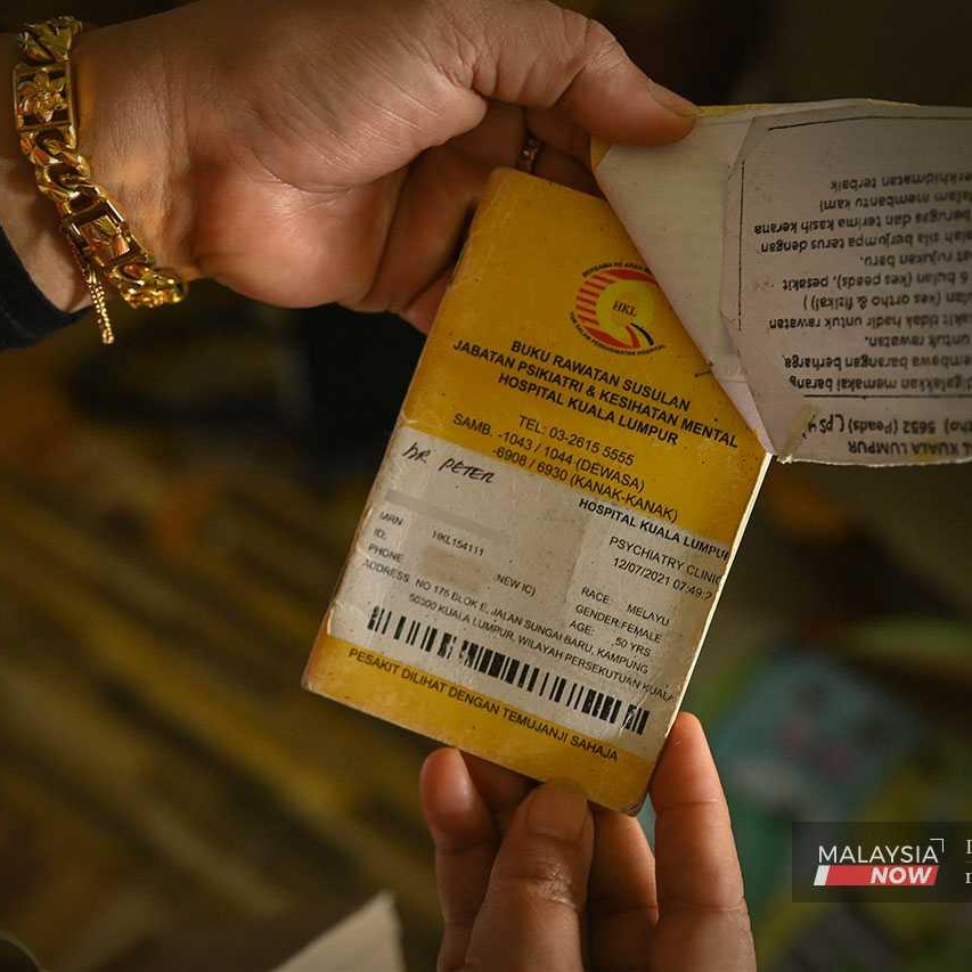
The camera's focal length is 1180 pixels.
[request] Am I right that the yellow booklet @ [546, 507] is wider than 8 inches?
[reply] nope
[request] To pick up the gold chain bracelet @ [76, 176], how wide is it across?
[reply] around 0.5 inches
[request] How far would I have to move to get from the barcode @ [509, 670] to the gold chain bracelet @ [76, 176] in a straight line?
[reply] around 6.1 inches
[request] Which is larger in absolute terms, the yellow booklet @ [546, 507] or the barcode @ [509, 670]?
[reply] the yellow booklet
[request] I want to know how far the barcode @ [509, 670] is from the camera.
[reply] around 10.2 inches
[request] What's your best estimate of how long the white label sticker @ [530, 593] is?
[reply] around 3.1 inches
